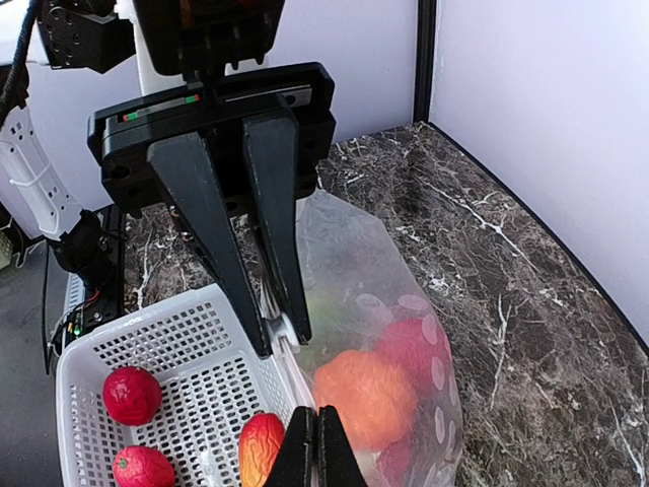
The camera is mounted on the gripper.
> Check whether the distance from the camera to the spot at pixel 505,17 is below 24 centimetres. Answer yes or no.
No.
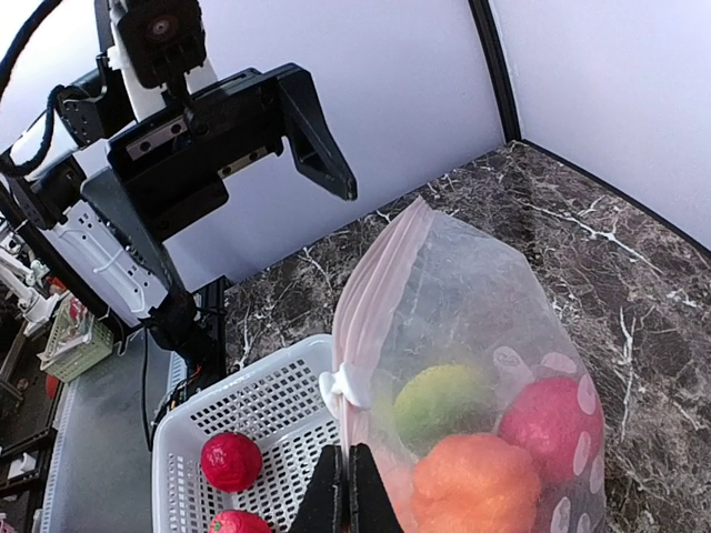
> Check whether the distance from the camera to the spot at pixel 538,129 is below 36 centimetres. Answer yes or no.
No.
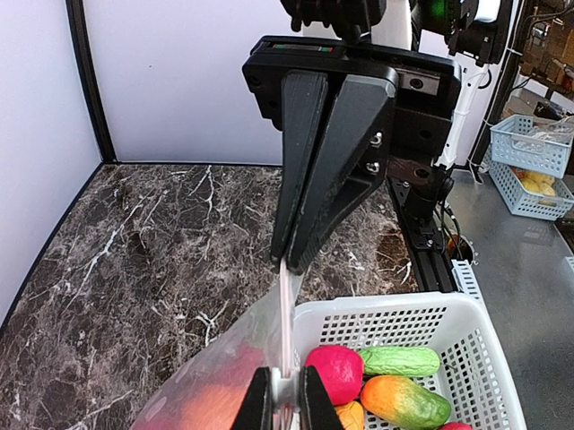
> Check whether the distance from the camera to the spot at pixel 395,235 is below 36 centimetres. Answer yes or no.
No.
